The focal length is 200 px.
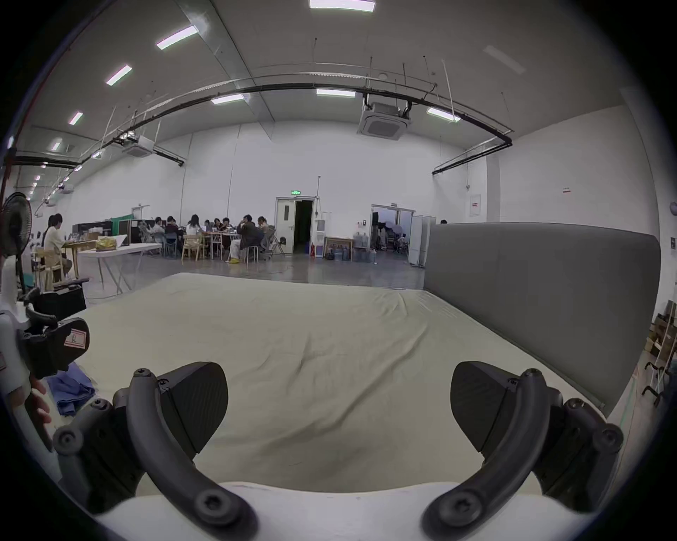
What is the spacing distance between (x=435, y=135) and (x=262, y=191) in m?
7.233

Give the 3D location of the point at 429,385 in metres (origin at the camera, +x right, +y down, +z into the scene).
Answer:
(0.240, 0.300, 0.438)

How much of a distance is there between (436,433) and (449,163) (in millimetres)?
9389

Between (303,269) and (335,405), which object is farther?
(303,269)

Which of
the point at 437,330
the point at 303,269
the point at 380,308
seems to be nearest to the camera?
the point at 437,330

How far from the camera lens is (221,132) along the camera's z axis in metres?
6.148

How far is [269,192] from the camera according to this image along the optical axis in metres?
6.840

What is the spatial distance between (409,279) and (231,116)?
8493 millimetres

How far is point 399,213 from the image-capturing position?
764.6cm

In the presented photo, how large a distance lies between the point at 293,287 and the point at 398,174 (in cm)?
735.4

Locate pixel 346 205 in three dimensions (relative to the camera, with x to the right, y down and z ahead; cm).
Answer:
(31.3, -239.5, 712.6)

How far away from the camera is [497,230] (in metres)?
0.743

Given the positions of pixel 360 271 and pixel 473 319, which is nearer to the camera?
pixel 473 319

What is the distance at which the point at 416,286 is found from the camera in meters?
3.896

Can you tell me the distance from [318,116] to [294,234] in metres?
4.705

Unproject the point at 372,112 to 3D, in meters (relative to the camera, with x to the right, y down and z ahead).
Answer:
(0.671, -3.075, 3.068)

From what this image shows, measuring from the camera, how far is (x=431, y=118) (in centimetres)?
522.3

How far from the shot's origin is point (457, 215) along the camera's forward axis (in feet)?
24.088

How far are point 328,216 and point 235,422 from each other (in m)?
7.237

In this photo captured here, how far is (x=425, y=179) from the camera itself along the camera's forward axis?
705.0 centimetres

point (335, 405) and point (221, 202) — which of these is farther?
point (221, 202)

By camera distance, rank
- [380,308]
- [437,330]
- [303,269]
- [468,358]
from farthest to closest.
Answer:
[303,269] > [380,308] > [437,330] > [468,358]

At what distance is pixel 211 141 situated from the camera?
6.178 metres
